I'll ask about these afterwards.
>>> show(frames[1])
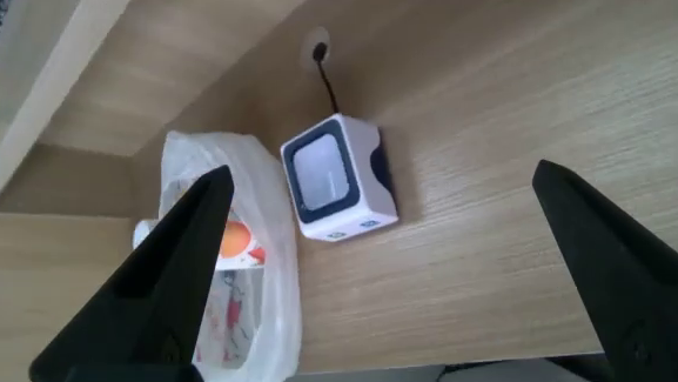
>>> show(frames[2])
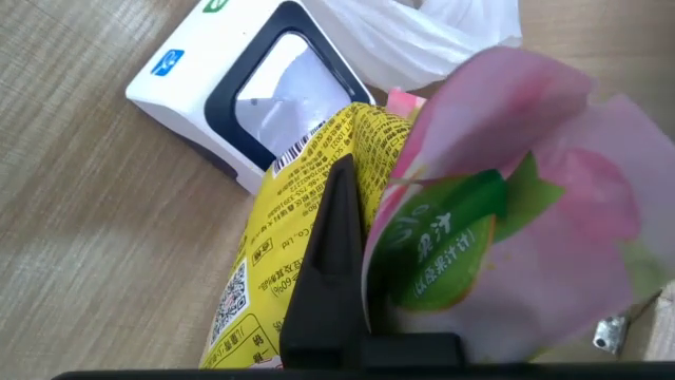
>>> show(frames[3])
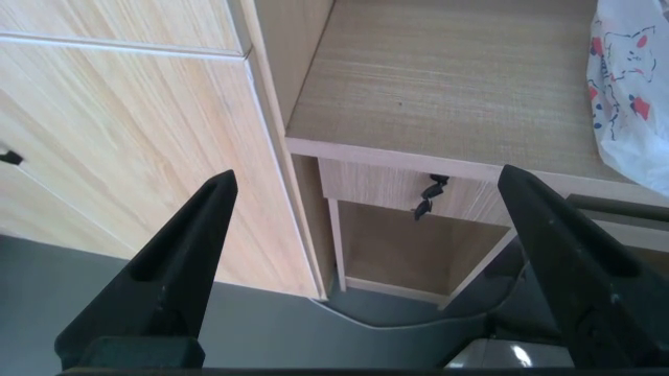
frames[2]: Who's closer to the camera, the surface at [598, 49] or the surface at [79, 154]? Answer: the surface at [79, 154]
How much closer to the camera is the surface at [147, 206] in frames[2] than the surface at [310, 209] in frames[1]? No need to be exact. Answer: 19 centimeters
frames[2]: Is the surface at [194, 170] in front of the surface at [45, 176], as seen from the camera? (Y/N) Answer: N
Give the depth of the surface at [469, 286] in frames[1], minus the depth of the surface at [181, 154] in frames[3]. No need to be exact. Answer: -6 centimeters
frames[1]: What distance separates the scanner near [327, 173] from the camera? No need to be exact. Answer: about 38 centimeters
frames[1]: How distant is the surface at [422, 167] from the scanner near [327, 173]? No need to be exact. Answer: about 9 centimeters
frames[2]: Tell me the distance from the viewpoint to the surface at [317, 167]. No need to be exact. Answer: about 13 centimeters
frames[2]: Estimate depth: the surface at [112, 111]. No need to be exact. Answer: about 16 centimeters
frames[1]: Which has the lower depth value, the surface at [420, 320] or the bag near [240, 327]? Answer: the surface at [420, 320]
